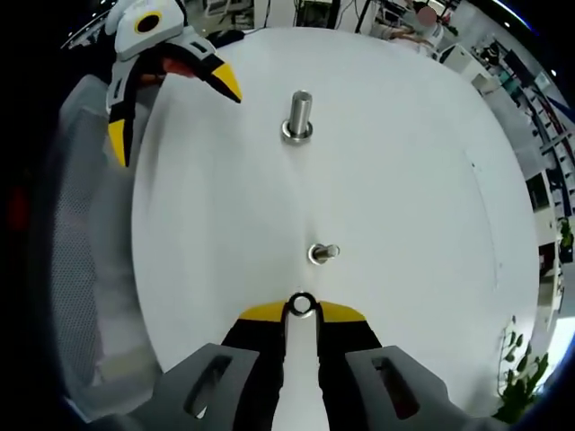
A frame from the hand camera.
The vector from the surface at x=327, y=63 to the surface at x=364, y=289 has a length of 15 in.
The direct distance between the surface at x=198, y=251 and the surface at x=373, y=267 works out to 7 in.
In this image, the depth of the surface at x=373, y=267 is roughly 8 in.
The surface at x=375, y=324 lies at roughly 7 in from the camera.
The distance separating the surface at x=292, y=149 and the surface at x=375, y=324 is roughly 9 in.
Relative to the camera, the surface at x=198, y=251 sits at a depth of 7 in.
